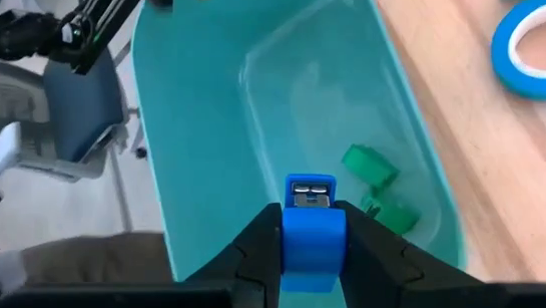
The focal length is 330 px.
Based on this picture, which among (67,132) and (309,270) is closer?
(309,270)

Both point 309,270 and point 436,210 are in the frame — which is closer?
point 309,270

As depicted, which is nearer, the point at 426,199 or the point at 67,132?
the point at 426,199

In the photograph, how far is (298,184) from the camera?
0.100m

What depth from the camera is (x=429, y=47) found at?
0.246 meters

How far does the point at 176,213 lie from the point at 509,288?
0.765 feet

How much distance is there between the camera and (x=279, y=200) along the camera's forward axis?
320mm

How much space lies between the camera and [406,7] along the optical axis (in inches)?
10.12

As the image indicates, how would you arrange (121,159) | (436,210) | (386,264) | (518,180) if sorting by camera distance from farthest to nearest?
(121,159)
(436,210)
(518,180)
(386,264)

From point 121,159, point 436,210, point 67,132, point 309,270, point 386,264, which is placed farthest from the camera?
point 121,159

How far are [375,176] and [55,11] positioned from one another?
3.146 m

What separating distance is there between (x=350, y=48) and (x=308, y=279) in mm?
239

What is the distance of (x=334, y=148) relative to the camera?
28.9cm

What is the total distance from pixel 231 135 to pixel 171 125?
67 millimetres

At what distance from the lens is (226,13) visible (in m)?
0.296

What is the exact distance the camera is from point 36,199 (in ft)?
8.638

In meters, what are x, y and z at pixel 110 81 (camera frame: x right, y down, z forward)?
(-0.577, -0.255, 1.157)

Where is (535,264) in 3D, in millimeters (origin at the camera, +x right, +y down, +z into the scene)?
(168, 71, 204)

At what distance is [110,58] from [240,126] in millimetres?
1085

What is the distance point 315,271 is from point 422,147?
0.191 meters

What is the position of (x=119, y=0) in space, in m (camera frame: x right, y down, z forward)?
(-0.226, -0.226, 0.481)

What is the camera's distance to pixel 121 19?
19.72 inches

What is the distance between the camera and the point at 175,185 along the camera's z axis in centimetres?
25.2
